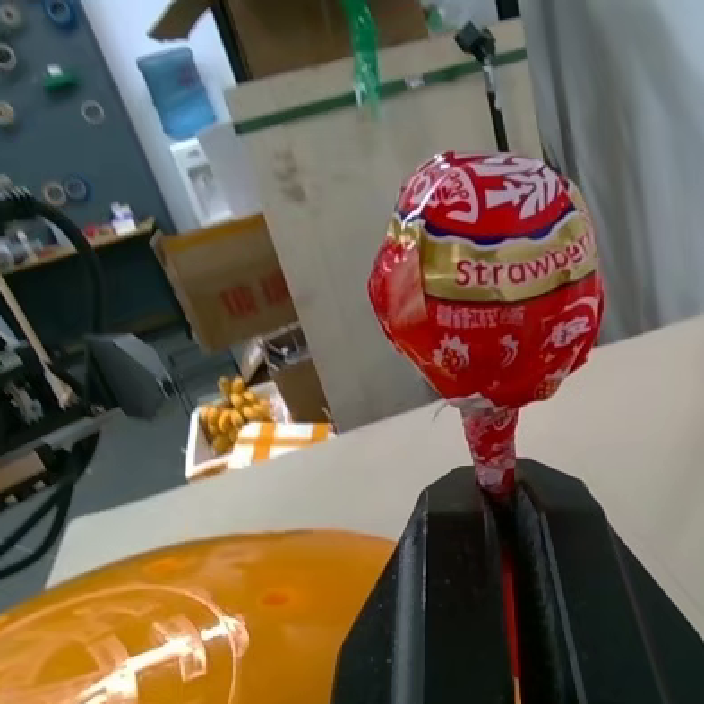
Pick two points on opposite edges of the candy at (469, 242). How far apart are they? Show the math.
Real span ≈ 3.0 cm
Edges: (420, 166), (560, 384)
Span in pixels = sqrt((560 - 420)^2 + (384 - 166)^2) = 259 px
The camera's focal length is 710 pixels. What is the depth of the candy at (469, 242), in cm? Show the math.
Depth = focal length * real span / span in pixels = 710 * 3.0 / 259 = 8.2 cm
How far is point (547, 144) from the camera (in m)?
1.16
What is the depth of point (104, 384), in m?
0.24
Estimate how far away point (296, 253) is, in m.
0.92
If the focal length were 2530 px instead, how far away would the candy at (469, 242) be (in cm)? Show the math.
Depth = focal length * real span / span in pixels = 2530 * 3.0 / 259 = 29.3 cm
